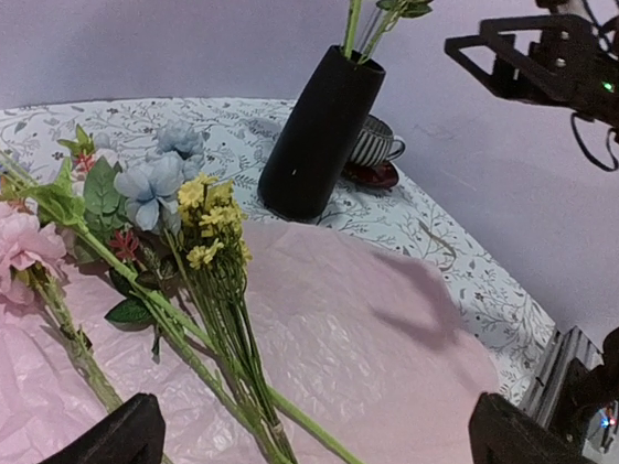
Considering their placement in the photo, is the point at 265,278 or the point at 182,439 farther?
the point at 265,278

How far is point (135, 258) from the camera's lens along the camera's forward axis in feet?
0.964

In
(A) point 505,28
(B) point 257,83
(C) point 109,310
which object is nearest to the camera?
(A) point 505,28

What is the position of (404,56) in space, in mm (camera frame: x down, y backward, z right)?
(-384, -745, 207)

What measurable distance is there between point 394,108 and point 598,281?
1.842ft

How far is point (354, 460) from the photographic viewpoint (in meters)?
0.269

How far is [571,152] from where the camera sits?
54.9 cm

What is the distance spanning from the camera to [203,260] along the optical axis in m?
0.299

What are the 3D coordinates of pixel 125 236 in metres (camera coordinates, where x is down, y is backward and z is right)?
(0.004, -0.301, -0.160)

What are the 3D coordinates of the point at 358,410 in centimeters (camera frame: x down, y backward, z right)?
(16.0, -31.0, 4.3)

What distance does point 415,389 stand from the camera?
34.9 centimetres

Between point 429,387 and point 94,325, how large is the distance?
0.326m

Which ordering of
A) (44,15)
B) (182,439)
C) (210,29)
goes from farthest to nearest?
(210,29)
(44,15)
(182,439)

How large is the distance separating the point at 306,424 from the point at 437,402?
0.152m

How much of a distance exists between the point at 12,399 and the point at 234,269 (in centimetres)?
21.0

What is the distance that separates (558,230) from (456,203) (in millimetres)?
222

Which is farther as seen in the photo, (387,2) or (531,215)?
(531,215)

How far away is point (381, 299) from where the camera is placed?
0.427 m

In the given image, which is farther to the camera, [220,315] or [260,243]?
[260,243]

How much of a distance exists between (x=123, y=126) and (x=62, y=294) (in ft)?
0.989

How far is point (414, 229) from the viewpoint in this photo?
1.936ft

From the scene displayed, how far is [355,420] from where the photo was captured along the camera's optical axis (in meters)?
0.302

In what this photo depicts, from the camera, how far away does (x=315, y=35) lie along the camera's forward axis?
2.280 ft
